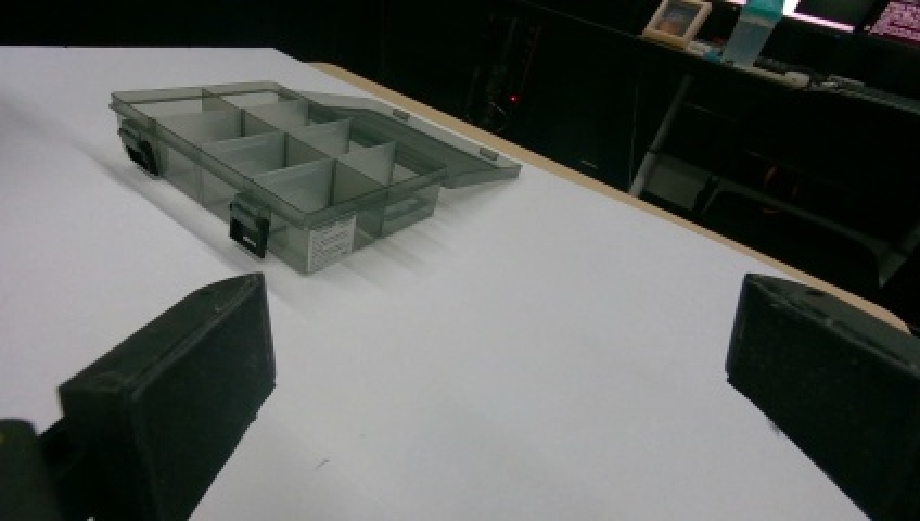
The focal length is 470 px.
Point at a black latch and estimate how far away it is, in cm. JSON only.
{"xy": [250, 215], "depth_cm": 25.2}
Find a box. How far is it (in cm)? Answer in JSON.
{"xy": [315, 168], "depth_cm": 29.3}
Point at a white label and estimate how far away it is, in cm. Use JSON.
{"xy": [333, 235], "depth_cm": 26.2}
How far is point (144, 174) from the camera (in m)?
0.312
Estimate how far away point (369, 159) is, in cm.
32.8
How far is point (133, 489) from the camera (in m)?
0.053
